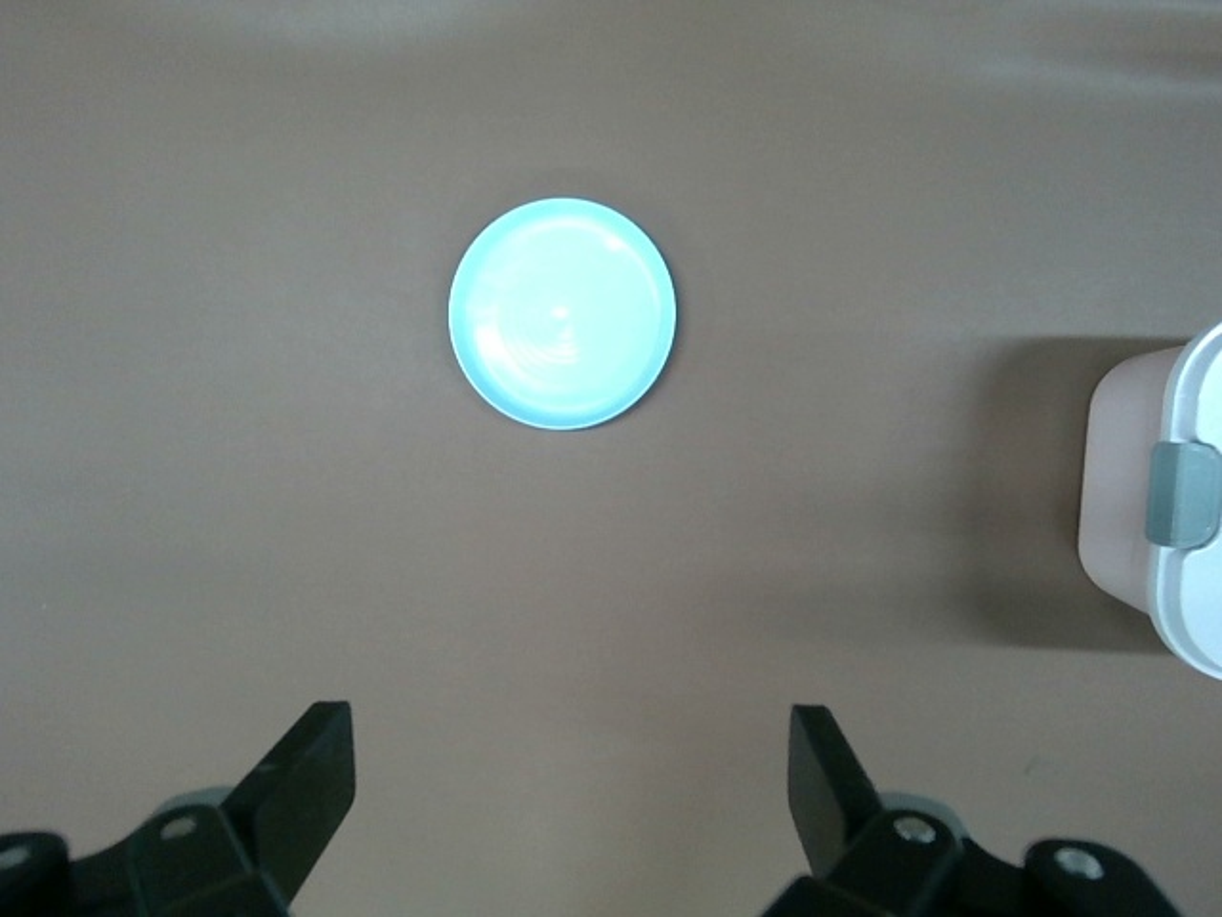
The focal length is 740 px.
the white box z distance from camera (cm): 45.2
the light blue plate width (real) (cm): 18.6
the white box near (1194, 554) ↔ the light blue plate near (564, 316) distance (cm): 46.6
